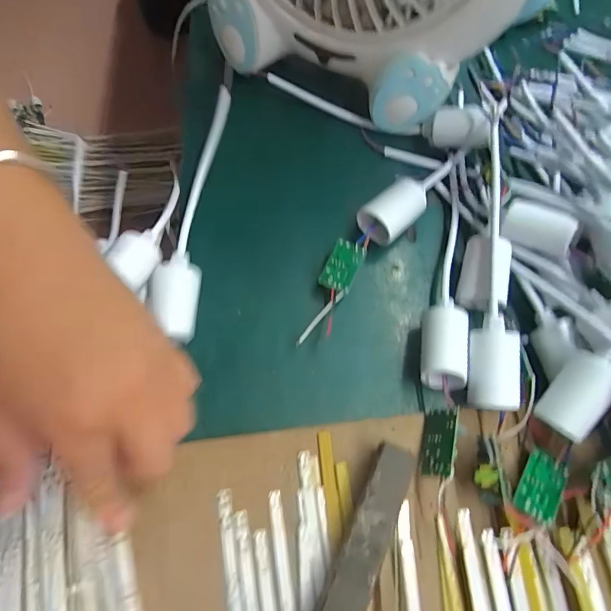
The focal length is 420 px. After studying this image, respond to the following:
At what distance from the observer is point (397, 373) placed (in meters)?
0.265

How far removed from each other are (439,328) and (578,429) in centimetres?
9.0

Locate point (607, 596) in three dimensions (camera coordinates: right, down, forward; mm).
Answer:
(148, 143, 203)

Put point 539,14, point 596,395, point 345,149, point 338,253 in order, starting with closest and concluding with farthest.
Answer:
point 596,395 → point 338,253 → point 345,149 → point 539,14

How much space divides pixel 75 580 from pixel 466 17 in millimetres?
380

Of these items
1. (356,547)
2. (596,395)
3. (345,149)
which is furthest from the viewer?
(345,149)

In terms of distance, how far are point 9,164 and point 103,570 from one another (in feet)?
0.632

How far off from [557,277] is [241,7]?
28.9cm

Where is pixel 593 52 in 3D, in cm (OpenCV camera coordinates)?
(26.3, -23.1, 38.0)

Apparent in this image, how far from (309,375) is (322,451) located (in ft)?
0.147

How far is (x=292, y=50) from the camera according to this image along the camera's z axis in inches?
12.95

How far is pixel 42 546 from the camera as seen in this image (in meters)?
0.207

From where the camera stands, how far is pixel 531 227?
270 mm

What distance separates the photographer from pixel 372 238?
28.6cm

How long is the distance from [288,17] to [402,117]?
0.110 m

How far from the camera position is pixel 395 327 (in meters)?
0.273

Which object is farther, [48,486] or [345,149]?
[345,149]

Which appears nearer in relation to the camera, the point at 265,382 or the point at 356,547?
the point at 356,547

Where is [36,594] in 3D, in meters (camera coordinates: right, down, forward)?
(-0.129, 0.139, 0.199)

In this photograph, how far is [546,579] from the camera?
210 millimetres

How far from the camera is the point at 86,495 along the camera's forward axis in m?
0.198

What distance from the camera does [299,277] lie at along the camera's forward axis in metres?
0.286

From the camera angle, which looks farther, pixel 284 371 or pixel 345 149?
pixel 345 149
